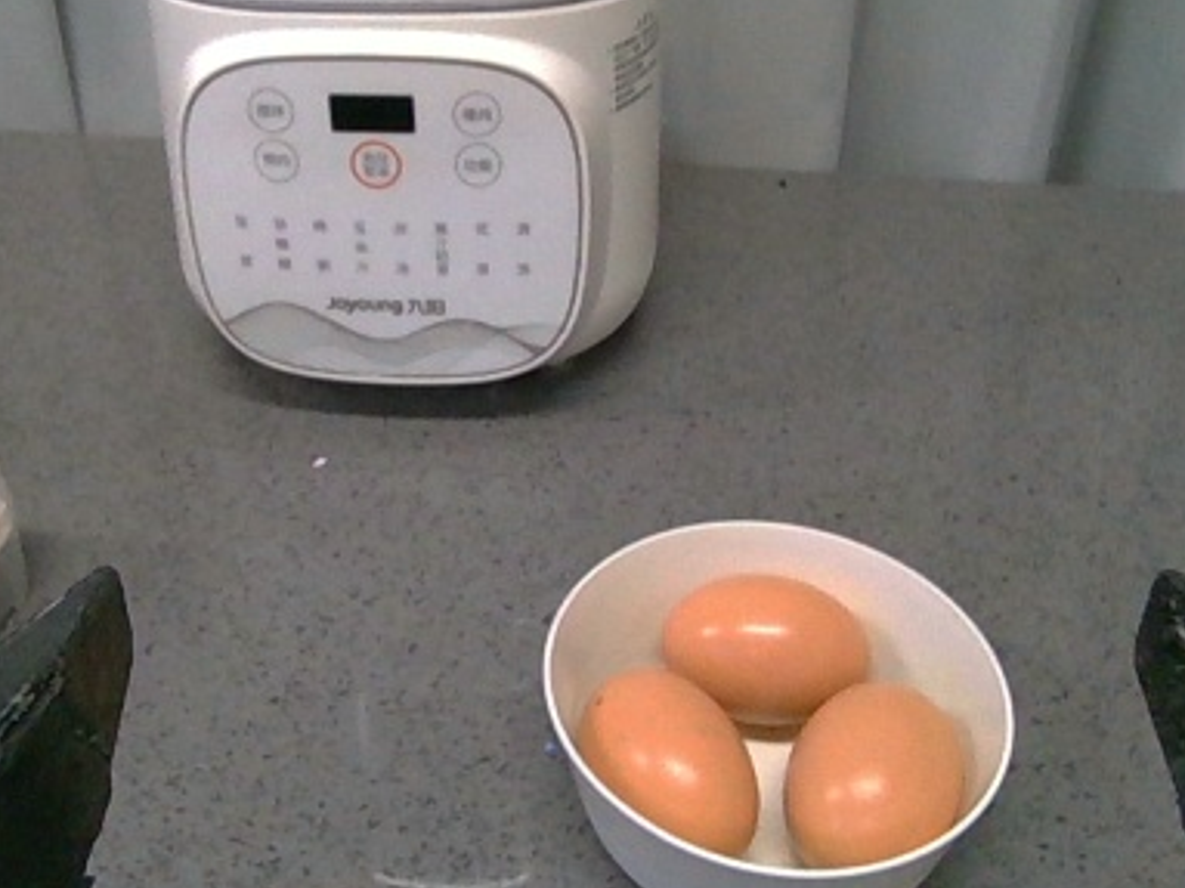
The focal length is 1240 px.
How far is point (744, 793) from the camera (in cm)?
30.3
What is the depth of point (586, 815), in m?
0.336
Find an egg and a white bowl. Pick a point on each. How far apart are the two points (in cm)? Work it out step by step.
Egg: pixel (874, 775), depth ≈ 29.8 cm
White bowl: pixel (929, 648), depth ≈ 33.8 cm
Offset in the image plane ≈ 3.4 cm
Depth offset = 33.8 - 29.8 = 4.0 cm
Total distance = √(offset in the image plane² + depth offset²) = √(3.4² + 4.0²) = 5.2 cm
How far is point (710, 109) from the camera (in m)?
0.710
